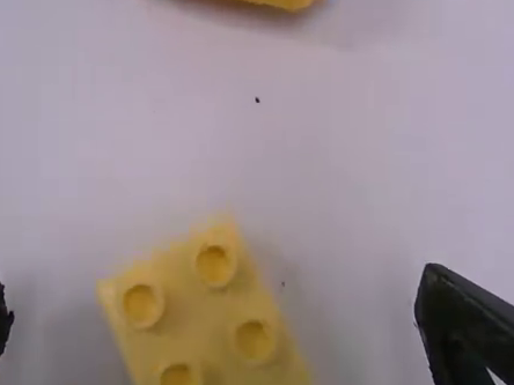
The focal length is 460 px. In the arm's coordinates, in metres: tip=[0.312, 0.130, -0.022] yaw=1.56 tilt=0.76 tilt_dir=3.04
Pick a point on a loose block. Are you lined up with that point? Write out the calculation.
Loose block: pixel (205, 318)
Where the gripper would land, going straight down: (212, 292)
Gap right in the picture ≈ -0.001 m
Gap up in the picture ≈ -0.005 m
Picture right, in the arm's axes = (cos(yaw), sin(yaw)) = (cos(1.56), sin(1.56)) = (0.011, 1.000)
Picture up, in the arm's axes = (-sin(yaw), cos(yaw)) = (-1.000, 0.011)
Move = gap right · picture right + gap up · picture up = -0.001 · (0.011, 1.000) + (-0.005) · (-1.000, 0.011) = (0.005, -0.001) m
Goal = tip + move = (0.312, 0.130) + (0.005, -0.001) = (0.317, 0.129) m
Distance to move = √(0.005² + (-0.001)²) = 0.005 m
Lined up (within 0.02 m)? 0.005 < 0.02, so yes
